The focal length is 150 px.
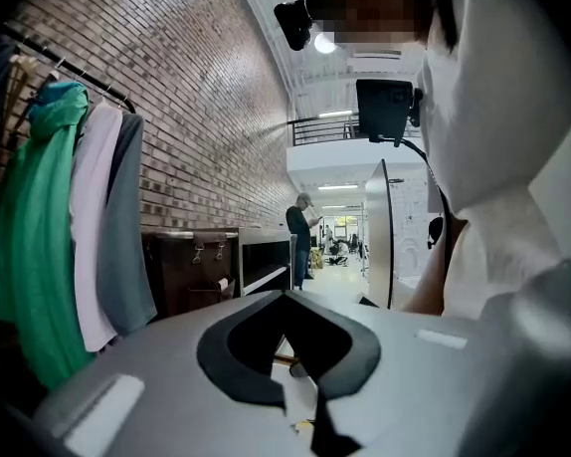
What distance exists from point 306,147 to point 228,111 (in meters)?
2.20

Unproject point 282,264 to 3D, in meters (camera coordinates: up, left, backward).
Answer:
(-0.327, 0.031, -1.353)

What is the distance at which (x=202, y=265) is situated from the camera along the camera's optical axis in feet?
1.53

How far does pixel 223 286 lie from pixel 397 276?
2.37 metres

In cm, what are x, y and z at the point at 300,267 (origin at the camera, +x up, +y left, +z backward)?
(-53.1, -21.1, -202.0)

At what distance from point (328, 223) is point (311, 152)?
2905 mm

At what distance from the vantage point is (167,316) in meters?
0.35

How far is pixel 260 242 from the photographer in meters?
0.81

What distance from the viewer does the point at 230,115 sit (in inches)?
46.72

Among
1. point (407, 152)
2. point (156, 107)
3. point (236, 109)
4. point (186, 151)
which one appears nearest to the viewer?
point (156, 107)

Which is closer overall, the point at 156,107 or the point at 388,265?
the point at 156,107

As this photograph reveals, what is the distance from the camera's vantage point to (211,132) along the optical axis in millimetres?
984

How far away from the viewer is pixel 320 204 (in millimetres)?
5101

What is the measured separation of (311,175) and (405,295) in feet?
9.67

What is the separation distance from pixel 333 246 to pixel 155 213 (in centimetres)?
513.8

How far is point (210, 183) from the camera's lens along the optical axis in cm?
103.2

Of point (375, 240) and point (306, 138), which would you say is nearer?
point (375, 240)

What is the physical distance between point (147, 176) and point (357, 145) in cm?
340.0

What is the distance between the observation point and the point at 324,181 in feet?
12.62

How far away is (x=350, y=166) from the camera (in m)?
2.85

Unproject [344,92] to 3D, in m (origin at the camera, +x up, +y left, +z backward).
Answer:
(4.137, -1.869, -3.403)

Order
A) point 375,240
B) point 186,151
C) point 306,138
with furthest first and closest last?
point 306,138 → point 375,240 → point 186,151

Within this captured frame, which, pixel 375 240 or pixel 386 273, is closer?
pixel 386 273
